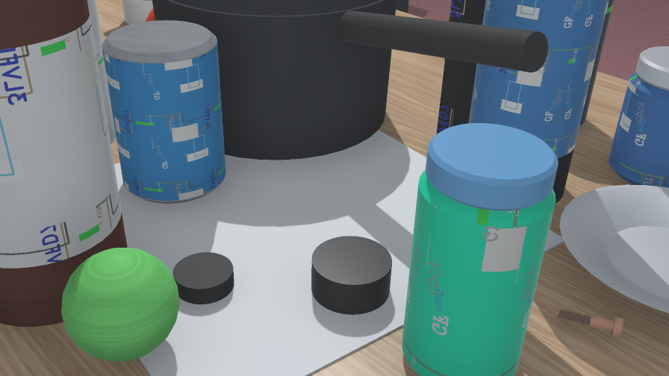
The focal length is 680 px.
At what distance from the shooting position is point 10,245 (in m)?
0.341

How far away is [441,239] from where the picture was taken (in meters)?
0.295

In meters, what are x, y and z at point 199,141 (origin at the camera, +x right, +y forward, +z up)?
(-0.091, 0.459, 0.031)

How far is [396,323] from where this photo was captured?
0.379m

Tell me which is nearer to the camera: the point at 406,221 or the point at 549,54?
the point at 549,54

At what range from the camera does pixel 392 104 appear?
0.635 meters

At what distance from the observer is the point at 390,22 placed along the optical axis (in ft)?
1.463

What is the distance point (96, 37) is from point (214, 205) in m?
0.161

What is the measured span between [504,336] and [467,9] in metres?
0.273

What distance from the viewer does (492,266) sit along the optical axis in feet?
0.955

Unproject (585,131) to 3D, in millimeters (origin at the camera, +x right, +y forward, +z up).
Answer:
(219, 596, 49)

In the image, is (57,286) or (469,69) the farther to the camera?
(469,69)

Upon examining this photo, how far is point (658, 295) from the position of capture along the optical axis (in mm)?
399

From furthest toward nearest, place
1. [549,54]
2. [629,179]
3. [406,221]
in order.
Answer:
1. [629,179]
2. [406,221]
3. [549,54]

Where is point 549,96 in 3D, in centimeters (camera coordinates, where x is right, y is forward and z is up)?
(13.8, 43.7, 5.9)

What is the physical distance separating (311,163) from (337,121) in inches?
1.54

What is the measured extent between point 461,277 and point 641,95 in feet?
0.892

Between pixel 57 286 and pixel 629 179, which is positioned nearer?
pixel 57 286

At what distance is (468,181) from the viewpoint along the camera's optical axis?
277mm

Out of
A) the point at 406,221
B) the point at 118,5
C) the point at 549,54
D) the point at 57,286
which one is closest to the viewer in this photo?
the point at 57,286

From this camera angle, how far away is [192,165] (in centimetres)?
46.4

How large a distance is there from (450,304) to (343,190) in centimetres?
20.3

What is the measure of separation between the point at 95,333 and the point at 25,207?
0.072 meters
